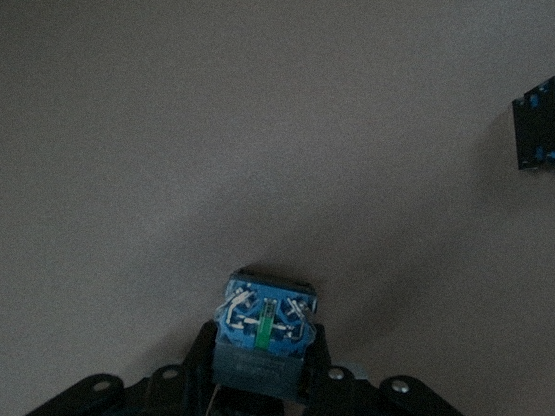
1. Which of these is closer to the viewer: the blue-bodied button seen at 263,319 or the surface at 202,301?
The blue-bodied button seen at 263,319
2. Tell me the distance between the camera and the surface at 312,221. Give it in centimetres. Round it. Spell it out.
Sixteen centimetres
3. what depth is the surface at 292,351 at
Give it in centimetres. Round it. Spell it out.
Thirteen centimetres
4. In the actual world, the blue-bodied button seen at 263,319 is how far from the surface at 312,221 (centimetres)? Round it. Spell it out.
Five centimetres
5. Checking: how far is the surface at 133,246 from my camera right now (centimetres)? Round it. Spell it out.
Sixteen centimetres
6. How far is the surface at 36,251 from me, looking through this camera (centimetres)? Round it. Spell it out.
Sixteen centimetres
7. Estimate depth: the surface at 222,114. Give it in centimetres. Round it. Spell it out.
Sixteen centimetres
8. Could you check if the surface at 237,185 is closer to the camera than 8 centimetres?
No
